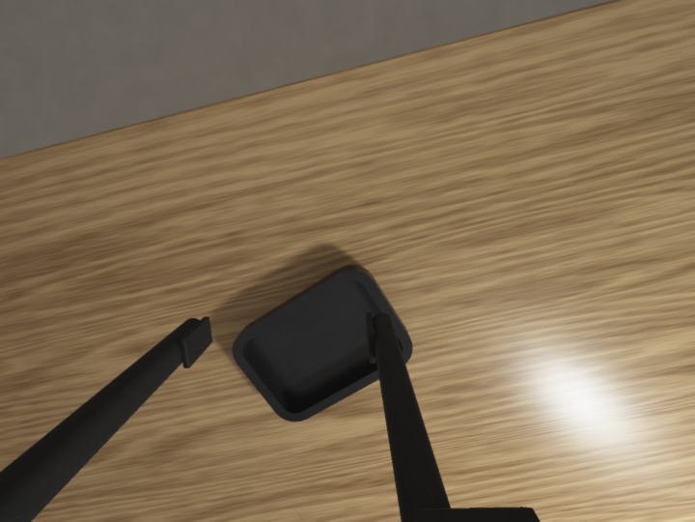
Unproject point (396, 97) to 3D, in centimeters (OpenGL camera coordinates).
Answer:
(3.1, 10.4, -19.9)

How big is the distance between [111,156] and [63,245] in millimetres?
75

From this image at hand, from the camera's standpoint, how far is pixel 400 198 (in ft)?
0.701

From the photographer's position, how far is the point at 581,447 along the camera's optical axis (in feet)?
0.844

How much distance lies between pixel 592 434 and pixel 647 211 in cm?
17.9

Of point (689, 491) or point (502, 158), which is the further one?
point (689, 491)

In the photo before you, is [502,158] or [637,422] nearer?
[502,158]

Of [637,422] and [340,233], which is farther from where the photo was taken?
[637,422]

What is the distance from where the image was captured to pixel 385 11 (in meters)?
0.745

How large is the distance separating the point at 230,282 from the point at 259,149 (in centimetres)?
9.6

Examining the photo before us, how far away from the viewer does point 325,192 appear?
21.3 cm

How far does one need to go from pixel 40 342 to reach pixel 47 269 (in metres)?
0.061

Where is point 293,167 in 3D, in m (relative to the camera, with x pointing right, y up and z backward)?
(-0.036, 0.062, -0.210)

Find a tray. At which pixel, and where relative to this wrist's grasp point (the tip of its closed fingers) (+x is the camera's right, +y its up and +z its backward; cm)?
(317, 344), offset (0.4, -3.3, -9.6)

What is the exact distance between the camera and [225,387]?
248 millimetres

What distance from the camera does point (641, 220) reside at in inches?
8.48

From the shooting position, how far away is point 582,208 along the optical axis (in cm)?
21.4

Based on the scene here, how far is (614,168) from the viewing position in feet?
0.682
